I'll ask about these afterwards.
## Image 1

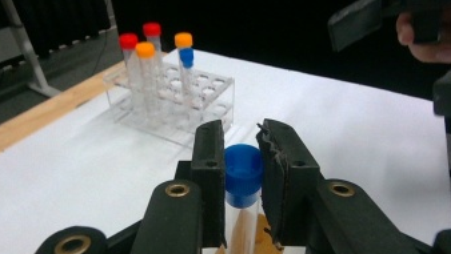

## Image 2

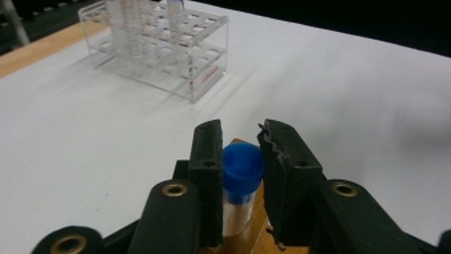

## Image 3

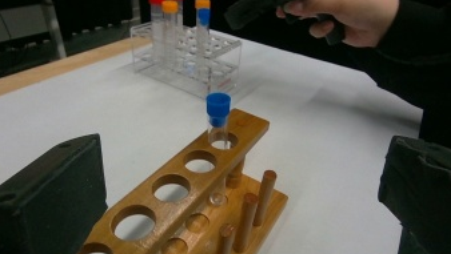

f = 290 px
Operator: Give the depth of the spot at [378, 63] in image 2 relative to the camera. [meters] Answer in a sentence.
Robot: It's roughly 0.412 metres from the lens.
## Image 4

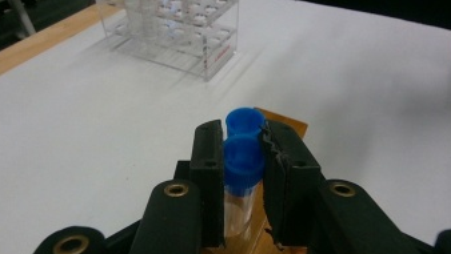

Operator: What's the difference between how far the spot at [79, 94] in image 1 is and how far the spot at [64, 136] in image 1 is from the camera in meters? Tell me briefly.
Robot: Close to 0.129 metres.
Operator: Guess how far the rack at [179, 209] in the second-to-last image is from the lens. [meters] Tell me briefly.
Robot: Estimated at 0.160 metres.
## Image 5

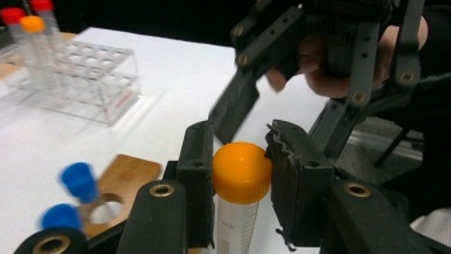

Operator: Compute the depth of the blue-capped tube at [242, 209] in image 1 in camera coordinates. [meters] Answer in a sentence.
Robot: The blue-capped tube at [242, 209] in image 1 sits about 0.103 metres away.
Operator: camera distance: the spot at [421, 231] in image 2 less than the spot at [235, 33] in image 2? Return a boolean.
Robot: True
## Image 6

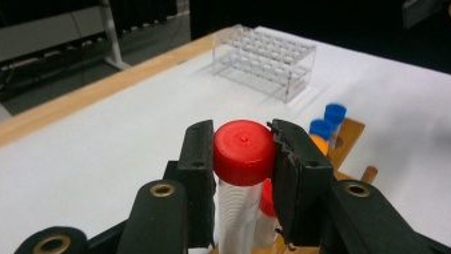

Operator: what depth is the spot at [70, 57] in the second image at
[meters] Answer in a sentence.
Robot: I'd estimate 0.394 metres.
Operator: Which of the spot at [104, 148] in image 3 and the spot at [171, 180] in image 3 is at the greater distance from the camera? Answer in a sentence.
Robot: The spot at [104, 148] in image 3 is further away.
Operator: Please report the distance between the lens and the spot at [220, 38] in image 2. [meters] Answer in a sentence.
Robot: The spot at [220, 38] in image 2 sits about 0.449 metres away.
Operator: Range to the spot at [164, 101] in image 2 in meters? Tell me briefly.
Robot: Estimated at 0.326 metres.
